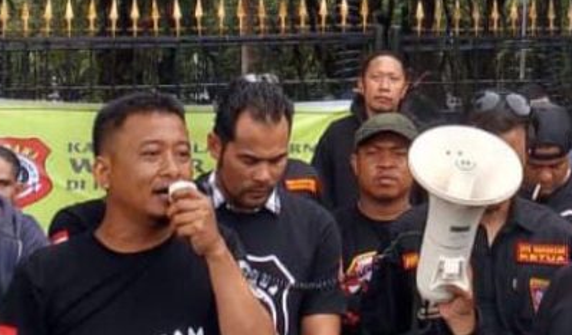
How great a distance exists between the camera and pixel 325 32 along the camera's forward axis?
9434 mm

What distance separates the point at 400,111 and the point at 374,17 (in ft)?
17.0

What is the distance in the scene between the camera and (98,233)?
3781mm

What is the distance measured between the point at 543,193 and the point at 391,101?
4.62ft

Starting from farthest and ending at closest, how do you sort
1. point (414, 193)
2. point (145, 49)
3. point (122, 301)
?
1. point (145, 49)
2. point (414, 193)
3. point (122, 301)

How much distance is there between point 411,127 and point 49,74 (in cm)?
455

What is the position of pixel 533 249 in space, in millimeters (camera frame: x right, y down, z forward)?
(870, 287, 4851)

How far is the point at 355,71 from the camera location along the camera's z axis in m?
9.95

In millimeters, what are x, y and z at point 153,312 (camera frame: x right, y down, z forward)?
(-347, 379, 3652)

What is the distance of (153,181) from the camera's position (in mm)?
3693

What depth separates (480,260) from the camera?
15.9 ft

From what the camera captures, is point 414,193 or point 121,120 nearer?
point 121,120

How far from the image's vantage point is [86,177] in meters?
8.58

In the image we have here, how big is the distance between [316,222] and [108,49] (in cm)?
472

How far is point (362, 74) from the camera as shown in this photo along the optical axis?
746 cm

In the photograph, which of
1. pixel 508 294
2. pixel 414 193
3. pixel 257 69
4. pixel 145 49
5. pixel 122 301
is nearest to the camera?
pixel 122 301

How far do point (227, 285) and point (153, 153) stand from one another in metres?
0.42

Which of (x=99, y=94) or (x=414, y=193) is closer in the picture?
(x=414, y=193)

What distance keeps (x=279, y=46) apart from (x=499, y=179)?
553 cm

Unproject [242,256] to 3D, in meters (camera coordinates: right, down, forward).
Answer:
(-0.15, 0.30, 4.67)

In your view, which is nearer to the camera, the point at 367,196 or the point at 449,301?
the point at 449,301

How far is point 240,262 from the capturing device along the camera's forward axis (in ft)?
15.2

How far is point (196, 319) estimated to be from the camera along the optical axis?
3706mm
